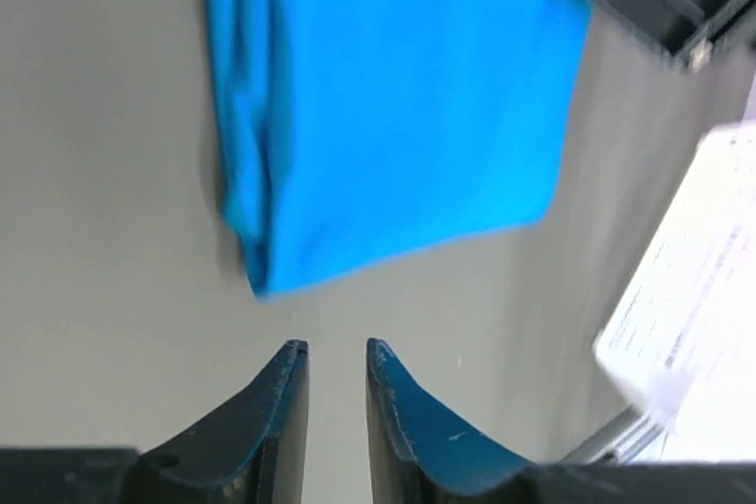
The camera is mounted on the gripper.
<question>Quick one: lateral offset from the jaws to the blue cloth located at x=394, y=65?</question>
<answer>2.6 cm right</answer>
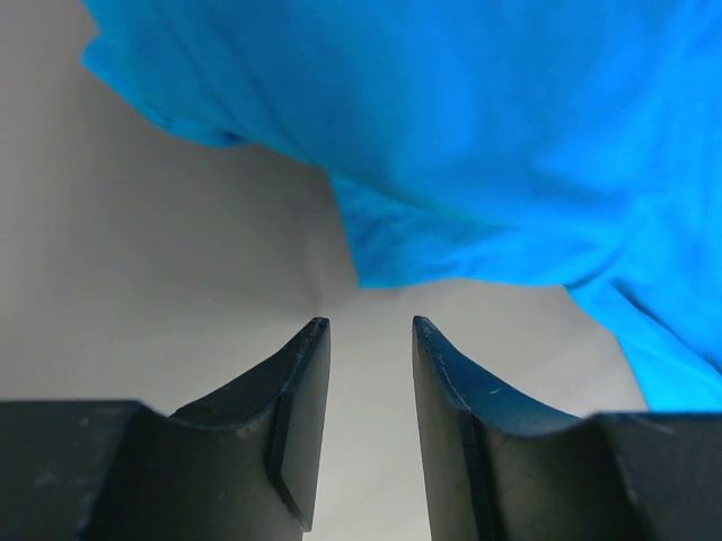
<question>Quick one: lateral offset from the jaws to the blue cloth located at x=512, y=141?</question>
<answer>3.6 cm right</answer>
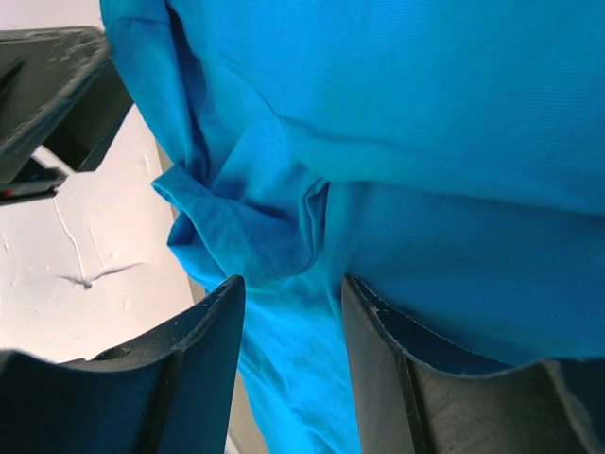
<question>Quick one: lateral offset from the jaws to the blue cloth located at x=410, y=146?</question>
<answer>3.3 cm right</answer>
